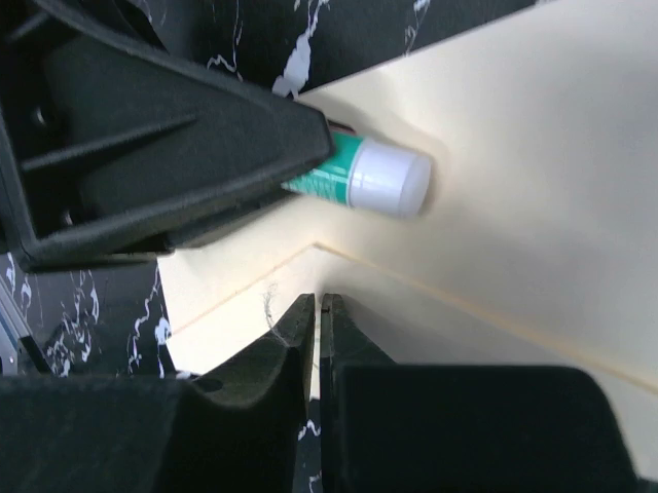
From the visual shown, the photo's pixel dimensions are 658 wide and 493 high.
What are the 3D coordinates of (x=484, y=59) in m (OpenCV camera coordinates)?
(0.039, -0.047, 0.110)

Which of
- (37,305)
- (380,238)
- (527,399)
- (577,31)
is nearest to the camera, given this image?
(527,399)

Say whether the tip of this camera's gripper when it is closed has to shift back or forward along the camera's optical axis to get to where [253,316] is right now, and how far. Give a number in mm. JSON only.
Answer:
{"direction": "forward", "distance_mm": 41}

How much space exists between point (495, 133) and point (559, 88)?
0.057ft

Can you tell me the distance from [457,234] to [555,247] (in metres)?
0.026

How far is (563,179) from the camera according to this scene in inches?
4.06

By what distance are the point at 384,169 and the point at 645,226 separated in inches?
2.33

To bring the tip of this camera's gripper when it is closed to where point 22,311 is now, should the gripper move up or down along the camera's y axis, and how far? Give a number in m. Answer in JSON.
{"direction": "down", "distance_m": 0.044}

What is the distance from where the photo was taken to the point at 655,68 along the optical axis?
88 mm

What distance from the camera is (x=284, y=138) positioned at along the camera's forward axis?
0.112m

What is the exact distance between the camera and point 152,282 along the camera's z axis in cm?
24.4

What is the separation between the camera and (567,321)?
0.355 ft

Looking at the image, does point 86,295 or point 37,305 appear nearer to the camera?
point 86,295

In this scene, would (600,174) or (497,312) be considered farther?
(497,312)

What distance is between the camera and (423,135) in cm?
12.4

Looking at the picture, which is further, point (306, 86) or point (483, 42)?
point (306, 86)

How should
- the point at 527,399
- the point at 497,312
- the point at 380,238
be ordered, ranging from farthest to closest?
the point at 380,238 → the point at 497,312 → the point at 527,399

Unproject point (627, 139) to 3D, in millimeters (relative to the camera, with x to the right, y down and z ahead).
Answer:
(64, -23, 94)

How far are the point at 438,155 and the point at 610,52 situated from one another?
0.045 m

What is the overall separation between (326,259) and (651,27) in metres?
0.107

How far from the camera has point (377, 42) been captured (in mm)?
129

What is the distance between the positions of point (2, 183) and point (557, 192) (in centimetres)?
13.9

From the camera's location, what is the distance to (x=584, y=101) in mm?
98

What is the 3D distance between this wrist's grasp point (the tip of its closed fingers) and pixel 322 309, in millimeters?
12

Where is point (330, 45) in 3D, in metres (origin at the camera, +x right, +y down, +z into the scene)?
(0.001, -0.063, 0.139)

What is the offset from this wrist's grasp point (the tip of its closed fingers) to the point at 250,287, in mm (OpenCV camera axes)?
(-29, -2, 39)

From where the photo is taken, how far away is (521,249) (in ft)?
0.368
